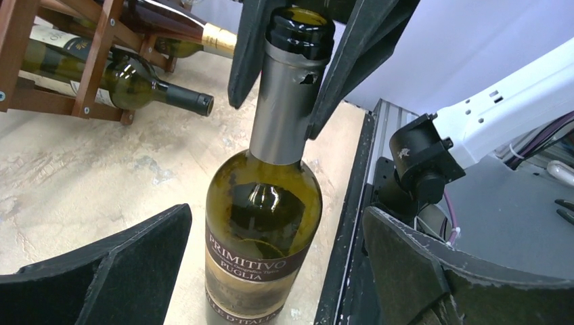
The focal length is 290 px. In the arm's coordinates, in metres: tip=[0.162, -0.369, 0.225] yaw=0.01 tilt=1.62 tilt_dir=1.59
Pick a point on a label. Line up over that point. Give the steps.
Label: pixel (256, 270)
Going straight down, the gripper lands at: (270, 228)
Gap right in the picture ≈ -0.002 m
Gap up in the picture ≈ -0.010 m
Picture right, in the arm's axes = (cos(yaw), sin(yaw)) = (cos(0.01), sin(0.01)) = (1.000, 0.010)
Picture up, in the arm's axes = (-sin(yaw), cos(yaw)) = (-0.010, 1.000)
Move = gap right × picture right + gap up × picture up = -0.002 × (1.000, 0.010) + (-0.010) × (-0.010, 1.000) = (-0.002, -0.010) m
Goal = tip + move = (0.162, -0.369) + (-0.002, -0.010) = (0.160, -0.379) m
Length of the move = √((-0.002)² + (-0.010)²) = 0.010 m
Lined up before the move (within 0.02 m)? 0.010 < 0.02, so yes
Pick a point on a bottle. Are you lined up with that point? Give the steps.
Bottle: pixel (264, 206)
Going straight down, the gripper lands at: (270, 228)
Gap right in the picture ≈ -0.005 m
Gap up in the picture ≈ 0.008 m
Picture right, in the arm's axes = (cos(yaw), sin(yaw)) = (cos(0.01), sin(0.01)) = (1.000, 0.010)
Picture up, in the arm's axes = (-sin(yaw), cos(yaw)) = (-0.010, 1.000)
Move = gap right × picture right + gap up × picture up = -0.005 × (1.000, 0.010) + 0.008 × (-0.010, 1.000) = (-0.005, 0.008) m
Goal = tip + move = (0.162, -0.369) + (-0.005, 0.008) = (0.157, -0.361) m
Length of the move = √((-0.005)² + 0.008²) = 0.009 m
Lined up (within 0.02 m)? 0.009 < 0.02, so yes
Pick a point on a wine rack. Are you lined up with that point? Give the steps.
Wine rack: pixel (22, 96)
Going straight down, the gripper lands at: (270, 228)
Gap right in the picture ≈ -0.214 m
Gap up in the picture ≈ 0.128 m
Picture right, in the arm's axes = (cos(yaw), sin(yaw)) = (cos(0.01), sin(0.01)) = (1.000, 0.010)
Picture up, in the arm's axes = (-sin(yaw), cos(yaw)) = (-0.010, 1.000)
Move = gap right × picture right + gap up × picture up = -0.214 × (1.000, 0.010) + 0.128 × (-0.010, 1.000) = (-0.215, 0.126) m
Goal = tip + move = (0.162, -0.369) + (-0.215, 0.126) = (-0.053, -0.243) m
Length of the move = √((-0.215)² + 0.126²) = 0.249 m
Lined up (within 0.02 m)? 0.249 ≥ 0.02, so no
